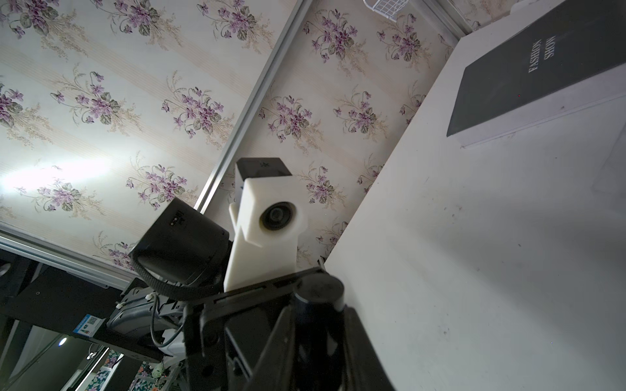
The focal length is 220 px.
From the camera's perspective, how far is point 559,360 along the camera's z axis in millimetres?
198

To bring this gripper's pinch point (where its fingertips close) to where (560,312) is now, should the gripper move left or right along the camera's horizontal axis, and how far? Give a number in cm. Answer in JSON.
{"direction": "right", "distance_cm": 23.6}

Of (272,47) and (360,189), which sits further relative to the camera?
(360,189)

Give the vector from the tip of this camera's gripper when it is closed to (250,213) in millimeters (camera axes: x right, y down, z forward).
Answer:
(-34, -41, 18)

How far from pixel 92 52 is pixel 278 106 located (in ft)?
1.378

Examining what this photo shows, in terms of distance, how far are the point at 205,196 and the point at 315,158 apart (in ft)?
1.046

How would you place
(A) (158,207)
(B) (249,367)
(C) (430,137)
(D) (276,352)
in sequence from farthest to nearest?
(A) (158,207) → (C) (430,137) → (B) (249,367) → (D) (276,352)

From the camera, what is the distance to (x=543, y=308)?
8.76 inches

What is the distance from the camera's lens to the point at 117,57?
0.501 meters

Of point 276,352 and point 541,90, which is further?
point 541,90

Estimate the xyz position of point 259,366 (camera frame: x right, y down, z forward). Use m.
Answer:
(-0.016, 0.047, 0.064)

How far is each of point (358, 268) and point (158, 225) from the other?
1.426 feet

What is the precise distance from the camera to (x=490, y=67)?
15.22 inches

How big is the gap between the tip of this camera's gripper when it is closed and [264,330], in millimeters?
43

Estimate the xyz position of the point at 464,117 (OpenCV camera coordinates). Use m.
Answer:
(0.260, -0.124, 0.381)

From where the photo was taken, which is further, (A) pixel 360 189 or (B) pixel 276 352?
(A) pixel 360 189

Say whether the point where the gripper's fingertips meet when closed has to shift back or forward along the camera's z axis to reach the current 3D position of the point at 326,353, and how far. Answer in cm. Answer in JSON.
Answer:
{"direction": "back", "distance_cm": 2.0}

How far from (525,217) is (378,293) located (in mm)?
257

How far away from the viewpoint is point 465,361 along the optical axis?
25.8cm

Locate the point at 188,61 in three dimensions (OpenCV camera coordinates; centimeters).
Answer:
(-30.4, -29.7, 52.7)

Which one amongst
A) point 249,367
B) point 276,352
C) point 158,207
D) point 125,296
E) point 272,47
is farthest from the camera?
point 158,207

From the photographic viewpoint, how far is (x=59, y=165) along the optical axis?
533 millimetres

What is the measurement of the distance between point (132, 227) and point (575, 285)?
844mm

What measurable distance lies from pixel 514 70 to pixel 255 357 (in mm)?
478

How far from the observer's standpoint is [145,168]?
569 millimetres

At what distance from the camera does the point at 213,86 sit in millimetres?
551

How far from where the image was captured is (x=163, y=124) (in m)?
0.552
